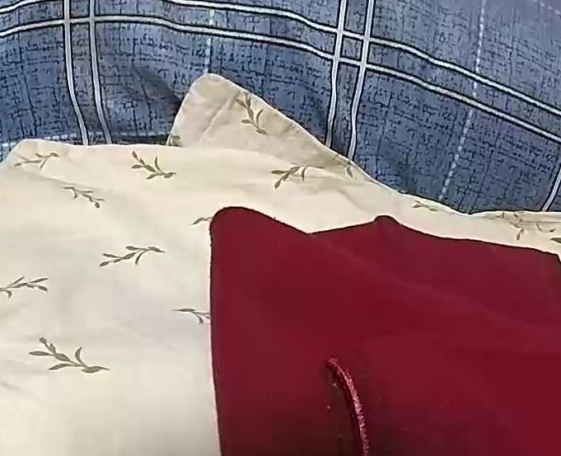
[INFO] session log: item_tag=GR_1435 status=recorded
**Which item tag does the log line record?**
GR_1435

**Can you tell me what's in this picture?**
A dark red cloth lies over a cream cloth printed with small leafy sprigs, with a blue plaid fabric behind them.

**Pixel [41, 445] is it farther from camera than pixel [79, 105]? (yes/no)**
No.

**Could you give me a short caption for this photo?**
Red and leaf-print fabrics layered on blue plaid.

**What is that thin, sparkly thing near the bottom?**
It looks like a narrow strip of glittery reddish-pink trim or cord.

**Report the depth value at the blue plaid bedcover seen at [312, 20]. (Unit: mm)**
260 mm.

